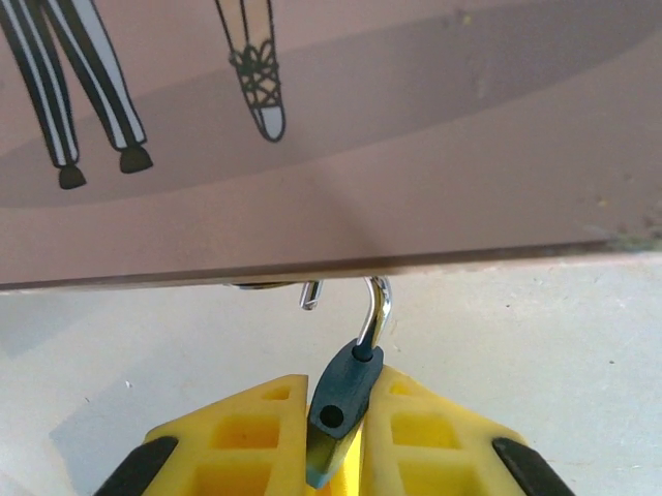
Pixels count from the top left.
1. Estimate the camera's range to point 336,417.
7.9 cm
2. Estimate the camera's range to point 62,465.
31.5 cm
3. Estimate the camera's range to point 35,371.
27.6 cm
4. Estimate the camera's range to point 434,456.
6.2 cm
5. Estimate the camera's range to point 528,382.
14.1 cm
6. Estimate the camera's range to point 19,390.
29.6 cm
